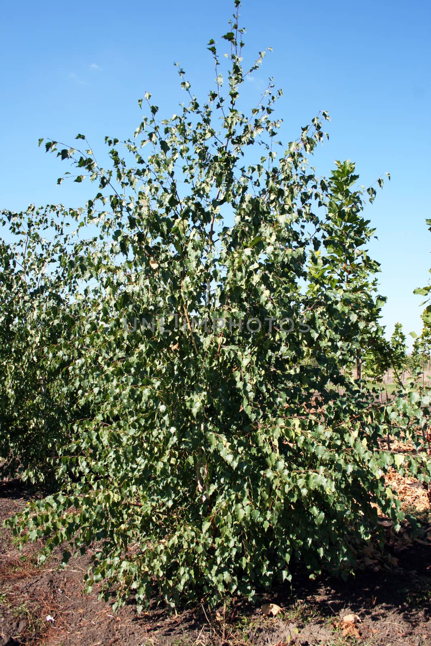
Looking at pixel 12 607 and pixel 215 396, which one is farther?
pixel 12 607

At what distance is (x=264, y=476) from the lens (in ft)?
10.0

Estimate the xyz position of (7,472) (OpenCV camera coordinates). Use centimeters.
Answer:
(-295, 213, 668)

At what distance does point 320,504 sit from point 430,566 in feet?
5.66

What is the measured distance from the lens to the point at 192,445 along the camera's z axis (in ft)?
10.3

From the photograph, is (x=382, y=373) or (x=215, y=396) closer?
(x=215, y=396)

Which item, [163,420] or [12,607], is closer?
[163,420]

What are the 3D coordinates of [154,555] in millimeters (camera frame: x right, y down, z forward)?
(-421, 1595, 3225)

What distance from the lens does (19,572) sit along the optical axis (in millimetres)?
4387

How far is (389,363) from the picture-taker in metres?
9.45

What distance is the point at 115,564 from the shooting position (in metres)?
3.33

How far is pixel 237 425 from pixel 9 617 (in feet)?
7.84

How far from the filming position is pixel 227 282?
3.03m

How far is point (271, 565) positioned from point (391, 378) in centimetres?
2918

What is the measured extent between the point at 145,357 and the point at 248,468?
101 centimetres

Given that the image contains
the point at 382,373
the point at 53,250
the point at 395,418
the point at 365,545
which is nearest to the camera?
the point at 395,418

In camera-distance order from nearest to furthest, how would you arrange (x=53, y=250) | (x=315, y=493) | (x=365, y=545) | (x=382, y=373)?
(x=315, y=493), (x=365, y=545), (x=53, y=250), (x=382, y=373)

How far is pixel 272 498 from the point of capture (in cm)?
305

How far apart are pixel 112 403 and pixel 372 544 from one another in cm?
284

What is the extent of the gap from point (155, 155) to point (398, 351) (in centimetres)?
862

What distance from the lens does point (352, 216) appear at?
7152 mm

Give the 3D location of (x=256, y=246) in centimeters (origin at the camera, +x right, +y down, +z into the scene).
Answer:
(26, -49, 300)

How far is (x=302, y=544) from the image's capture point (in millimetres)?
3244
